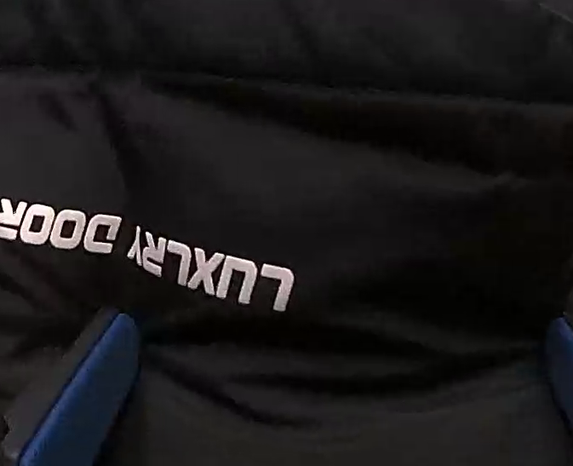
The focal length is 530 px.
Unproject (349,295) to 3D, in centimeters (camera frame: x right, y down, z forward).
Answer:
(1.2, 1.2, 9.9)

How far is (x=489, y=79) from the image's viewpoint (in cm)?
9.2

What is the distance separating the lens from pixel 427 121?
94mm

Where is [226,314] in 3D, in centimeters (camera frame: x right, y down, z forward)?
(-1.2, 1.6, 10.3)

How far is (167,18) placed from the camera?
102 millimetres

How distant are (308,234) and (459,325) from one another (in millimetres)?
37

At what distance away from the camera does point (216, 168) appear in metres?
0.101

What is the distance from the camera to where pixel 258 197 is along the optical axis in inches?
3.90

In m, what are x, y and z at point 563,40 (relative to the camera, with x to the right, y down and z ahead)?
(0.056, -0.038, 0.091)

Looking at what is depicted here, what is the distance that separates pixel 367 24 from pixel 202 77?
0.035 meters

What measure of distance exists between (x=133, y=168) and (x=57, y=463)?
0.202 feet

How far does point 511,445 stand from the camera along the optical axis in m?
0.094

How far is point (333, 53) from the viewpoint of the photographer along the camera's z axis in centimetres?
9.6

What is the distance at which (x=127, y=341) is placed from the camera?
107 millimetres

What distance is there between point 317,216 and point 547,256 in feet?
0.154

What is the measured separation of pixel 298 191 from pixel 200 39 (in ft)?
0.123

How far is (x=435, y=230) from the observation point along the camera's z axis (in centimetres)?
9.5

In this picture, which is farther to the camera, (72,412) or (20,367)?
(20,367)

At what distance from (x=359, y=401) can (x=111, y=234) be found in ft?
0.206
